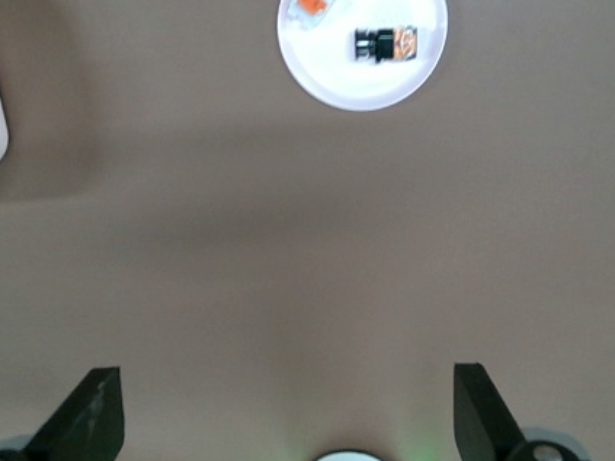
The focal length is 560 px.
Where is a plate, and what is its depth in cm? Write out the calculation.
Pixel: (352, 83)
Edges: (276, 23), (447, 23)
Size in the image = 447 − 276 = 171 px
Actual size ≈ 18.6 cm
Depth = focal length × actual size ÷ size in the image = 560 × 18.6 ÷ 171 = 60.9 cm
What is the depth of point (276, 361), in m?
0.74
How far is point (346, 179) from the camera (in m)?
0.67
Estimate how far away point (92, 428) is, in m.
0.13
